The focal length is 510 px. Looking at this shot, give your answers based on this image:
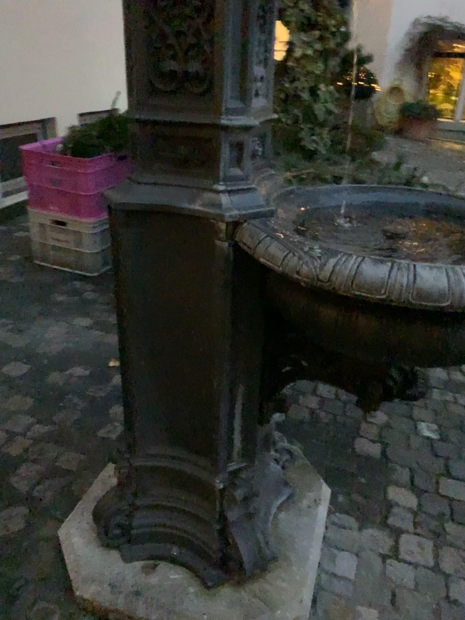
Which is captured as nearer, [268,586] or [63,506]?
[268,586]

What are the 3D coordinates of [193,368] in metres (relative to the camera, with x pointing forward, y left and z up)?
(1.15, 0.09, -0.15)

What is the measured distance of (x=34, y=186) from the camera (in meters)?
3.03

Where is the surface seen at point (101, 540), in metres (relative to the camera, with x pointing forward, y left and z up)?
(1.36, 0.34, -0.63)

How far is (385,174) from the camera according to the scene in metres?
2.44

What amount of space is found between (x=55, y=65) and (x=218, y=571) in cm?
418

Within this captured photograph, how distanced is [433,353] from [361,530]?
0.95 metres

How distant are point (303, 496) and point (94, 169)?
87.3 inches

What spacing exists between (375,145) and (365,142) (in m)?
0.06

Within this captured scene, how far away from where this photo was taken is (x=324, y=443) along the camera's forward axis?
1.95 metres

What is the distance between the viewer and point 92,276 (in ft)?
10.1

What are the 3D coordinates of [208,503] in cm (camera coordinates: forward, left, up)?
(130, 6, -51)

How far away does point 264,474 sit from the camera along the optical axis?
148cm

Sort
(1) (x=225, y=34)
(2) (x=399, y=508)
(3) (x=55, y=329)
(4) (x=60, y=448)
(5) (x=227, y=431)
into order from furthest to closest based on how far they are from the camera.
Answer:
(3) (x=55, y=329) → (4) (x=60, y=448) → (2) (x=399, y=508) → (5) (x=227, y=431) → (1) (x=225, y=34)

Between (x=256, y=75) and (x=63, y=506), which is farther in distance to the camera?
(x=63, y=506)

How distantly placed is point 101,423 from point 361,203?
1.31 metres

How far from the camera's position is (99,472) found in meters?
1.61

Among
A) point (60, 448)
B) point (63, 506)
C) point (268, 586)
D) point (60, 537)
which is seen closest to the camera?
point (268, 586)

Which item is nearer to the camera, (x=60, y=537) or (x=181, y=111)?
(x=181, y=111)

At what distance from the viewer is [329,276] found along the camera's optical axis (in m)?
0.79

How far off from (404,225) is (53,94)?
396cm

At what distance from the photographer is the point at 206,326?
109cm

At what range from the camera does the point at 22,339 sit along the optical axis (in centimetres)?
243
